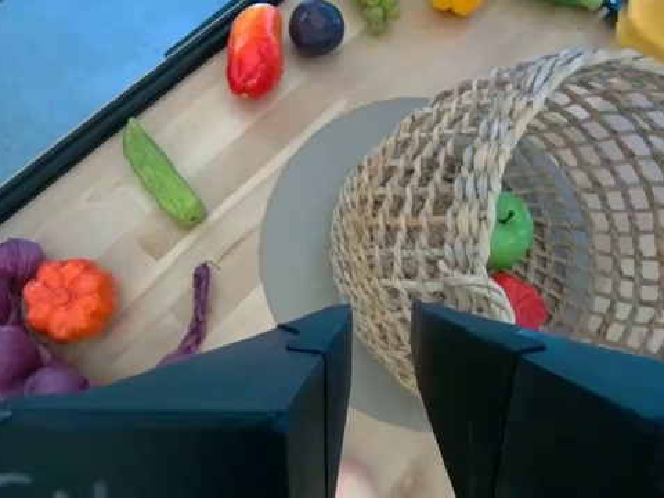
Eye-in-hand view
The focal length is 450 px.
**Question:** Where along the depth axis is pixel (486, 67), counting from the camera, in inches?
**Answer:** 22.7 inches.

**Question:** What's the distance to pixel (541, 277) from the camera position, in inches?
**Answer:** 19.5 inches.

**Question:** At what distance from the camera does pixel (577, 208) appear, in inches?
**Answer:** 19.5 inches.

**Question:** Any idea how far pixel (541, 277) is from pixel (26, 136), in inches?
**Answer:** 59.8 inches.

